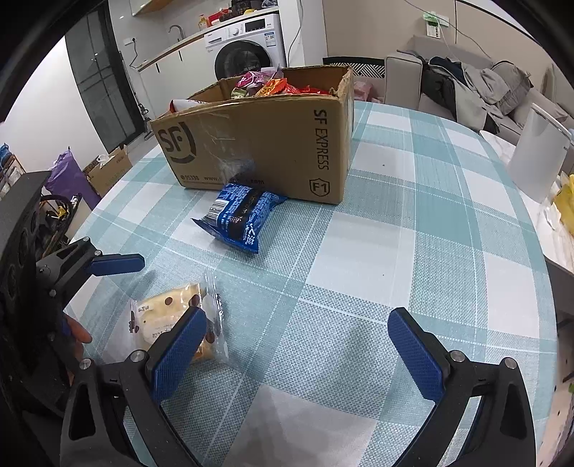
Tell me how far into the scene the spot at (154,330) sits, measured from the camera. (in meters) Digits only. 0.125
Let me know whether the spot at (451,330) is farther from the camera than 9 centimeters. yep
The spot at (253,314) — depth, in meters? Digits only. 0.149
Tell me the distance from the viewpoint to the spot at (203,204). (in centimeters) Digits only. 22.9
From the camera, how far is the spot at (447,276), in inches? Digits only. 5.8
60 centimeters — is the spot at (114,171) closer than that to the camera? nope
